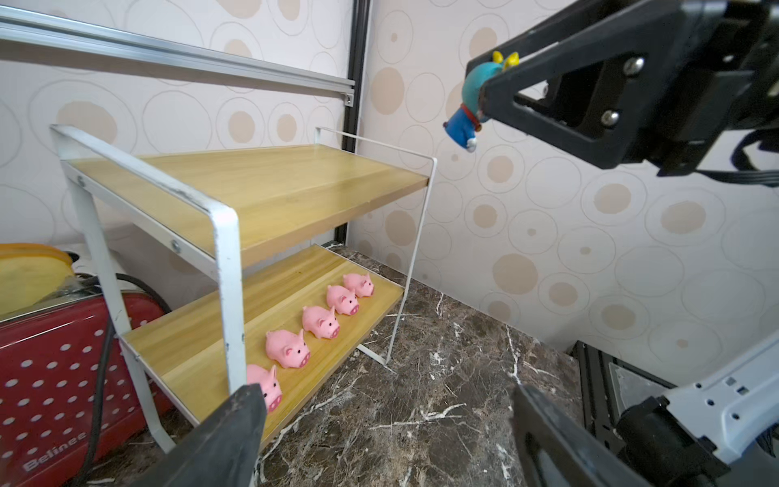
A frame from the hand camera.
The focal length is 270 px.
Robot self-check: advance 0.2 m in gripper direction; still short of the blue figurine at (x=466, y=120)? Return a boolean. False
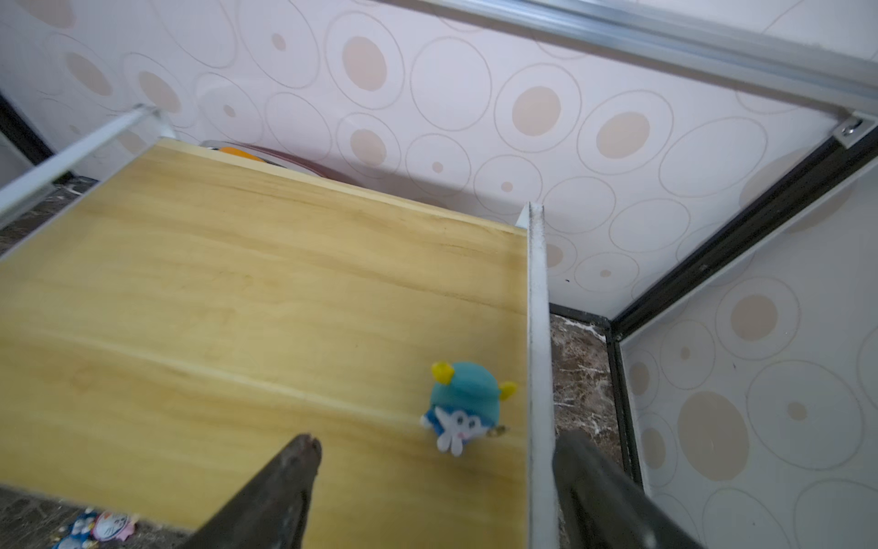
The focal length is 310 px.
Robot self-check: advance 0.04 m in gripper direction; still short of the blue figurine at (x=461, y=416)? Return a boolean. False
